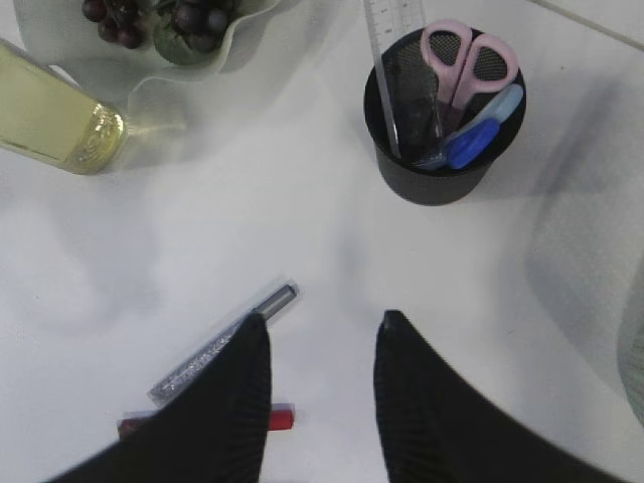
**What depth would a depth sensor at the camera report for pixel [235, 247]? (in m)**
Pixel [235, 247] is at a depth of 0.381 metres.

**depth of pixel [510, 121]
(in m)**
Pixel [510, 121] has a depth from the camera of 0.259 metres.

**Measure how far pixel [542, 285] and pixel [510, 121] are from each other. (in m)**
The direct distance between pixel [542, 285] and pixel [510, 121] works out to 0.135 metres.

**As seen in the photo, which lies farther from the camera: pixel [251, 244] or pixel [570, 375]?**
Of pixel [251, 244] and pixel [570, 375], the more distant from the viewpoint is pixel [251, 244].

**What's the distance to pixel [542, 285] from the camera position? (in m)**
The distance from the camera to pixel [542, 285] is 0.338 metres.

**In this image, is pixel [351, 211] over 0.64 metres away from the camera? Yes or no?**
No

